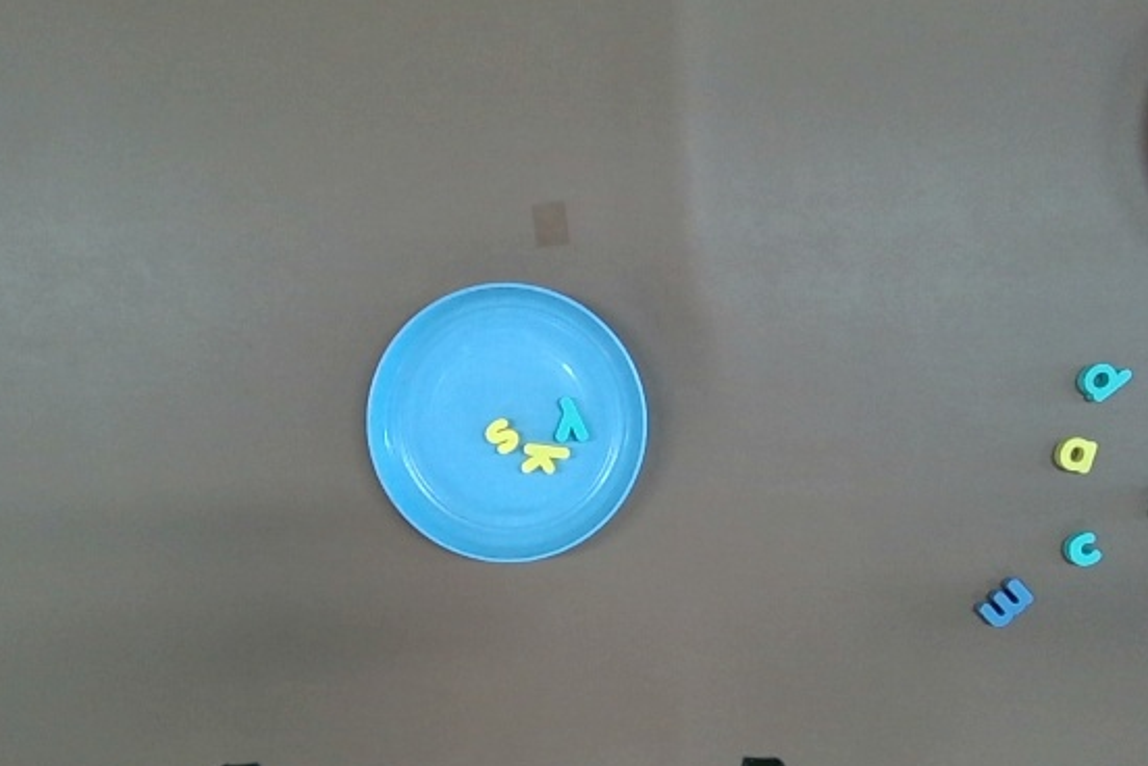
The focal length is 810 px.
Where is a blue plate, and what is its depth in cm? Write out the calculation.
Position in the image: (502, 348)
Edges: (367, 422), (645, 422)
Span in pixels = 645 - 367 = 278 px
Actual span ≈ 19.8 cm
Depth = focal length * actual span / span in pixels = 810 * 19.8 / 278 = 57.7 cm
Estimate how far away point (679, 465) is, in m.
0.60
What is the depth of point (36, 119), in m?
0.57
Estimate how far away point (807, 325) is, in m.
0.58
